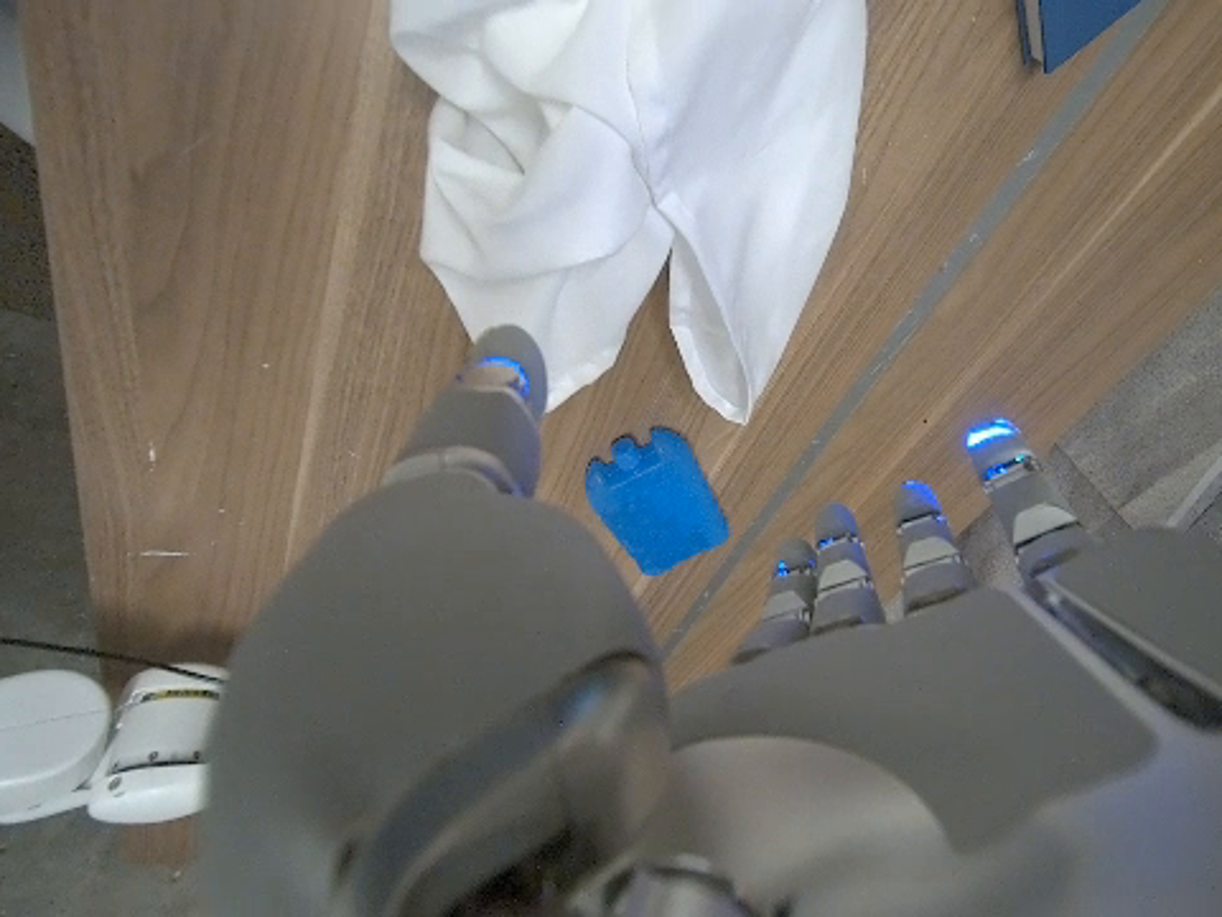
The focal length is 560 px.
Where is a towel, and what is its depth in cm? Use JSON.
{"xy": [635, 156], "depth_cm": 22.5}
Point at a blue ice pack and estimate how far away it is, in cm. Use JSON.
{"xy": [655, 500], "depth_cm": 44.3}
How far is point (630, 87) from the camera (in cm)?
21.1
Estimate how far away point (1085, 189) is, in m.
0.385
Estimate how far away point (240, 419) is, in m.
0.336
